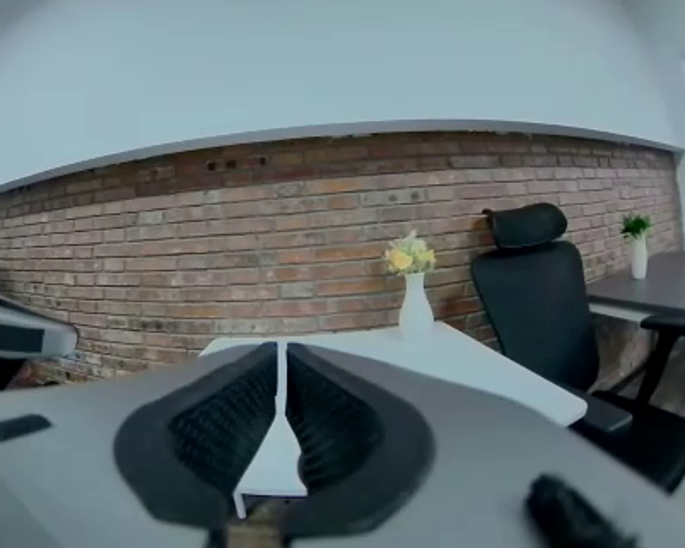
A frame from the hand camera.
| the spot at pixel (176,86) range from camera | 61 cm. |
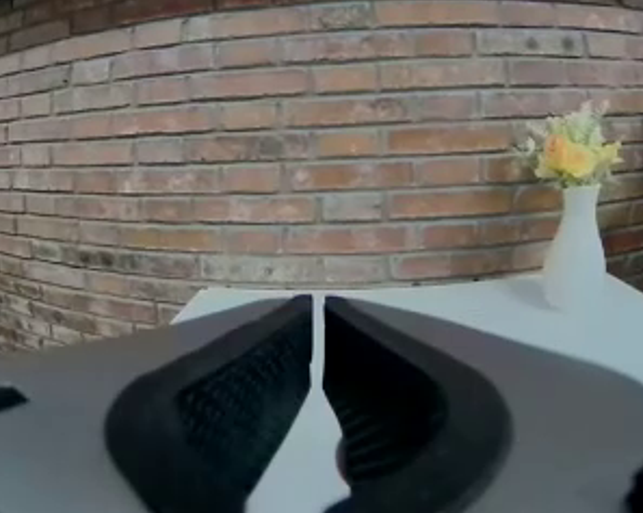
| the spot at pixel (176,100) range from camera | 54 cm. |
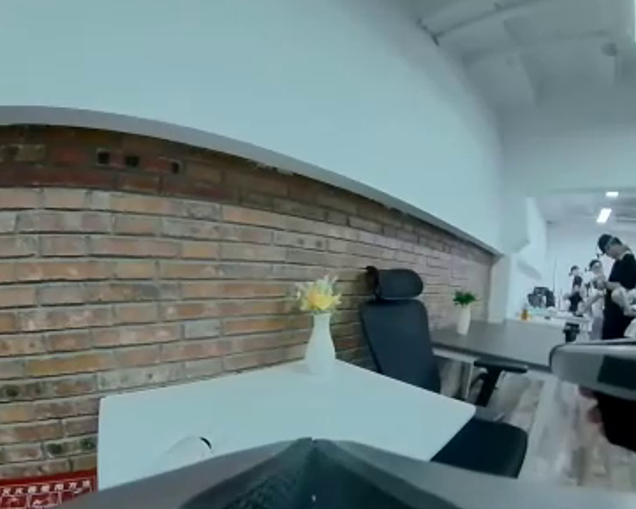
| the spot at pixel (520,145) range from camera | 259 cm. |
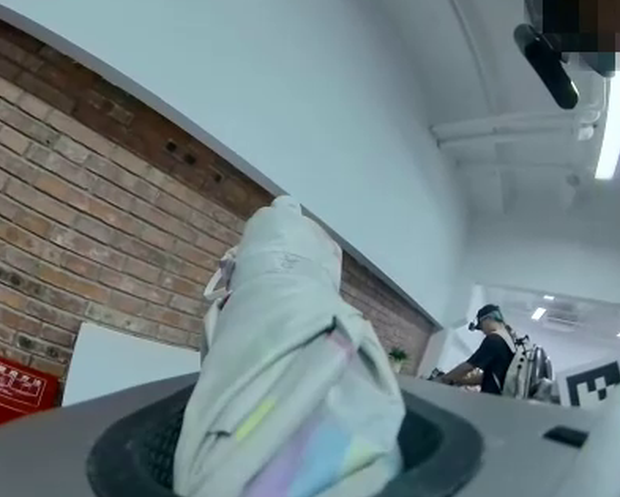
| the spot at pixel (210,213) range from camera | 82 cm. |
